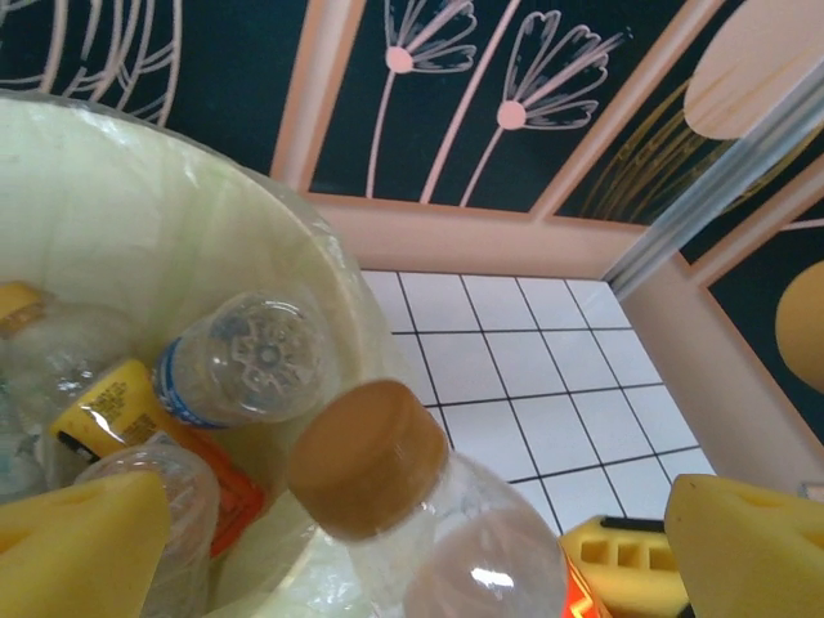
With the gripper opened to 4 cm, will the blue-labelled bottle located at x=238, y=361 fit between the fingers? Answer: No
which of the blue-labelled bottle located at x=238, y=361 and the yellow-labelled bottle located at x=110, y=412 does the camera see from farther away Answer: yellow-labelled bottle
